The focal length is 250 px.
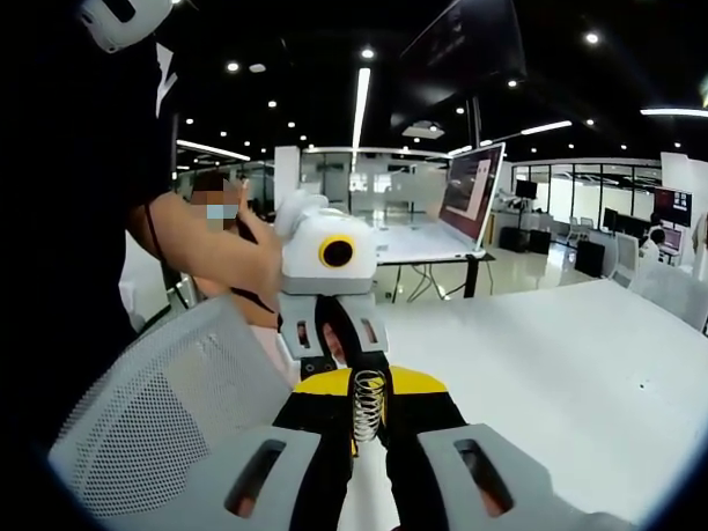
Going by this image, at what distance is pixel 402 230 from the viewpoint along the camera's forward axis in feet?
2.36

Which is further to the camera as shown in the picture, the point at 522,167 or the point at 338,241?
the point at 522,167

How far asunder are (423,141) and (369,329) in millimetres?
5646

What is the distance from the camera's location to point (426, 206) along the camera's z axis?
4962 mm

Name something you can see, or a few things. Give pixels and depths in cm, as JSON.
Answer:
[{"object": "spring", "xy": [369, 404], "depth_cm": 10.3}]

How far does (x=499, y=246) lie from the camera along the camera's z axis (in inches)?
167.67

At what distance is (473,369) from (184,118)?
5083 mm

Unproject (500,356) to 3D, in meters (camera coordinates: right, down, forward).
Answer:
(0.263, 0.167, 0.364)

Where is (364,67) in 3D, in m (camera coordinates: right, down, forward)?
(0.114, -2.451, 2.312)

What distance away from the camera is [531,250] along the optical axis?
13.045 ft

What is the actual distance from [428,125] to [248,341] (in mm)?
5291

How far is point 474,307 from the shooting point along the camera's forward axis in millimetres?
563

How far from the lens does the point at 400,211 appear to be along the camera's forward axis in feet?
16.48

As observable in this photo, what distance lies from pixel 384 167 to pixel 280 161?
2320mm

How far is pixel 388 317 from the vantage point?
0.54 m

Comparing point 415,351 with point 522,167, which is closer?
point 415,351

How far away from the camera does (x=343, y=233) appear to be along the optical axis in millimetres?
169

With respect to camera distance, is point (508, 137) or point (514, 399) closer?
point (514, 399)
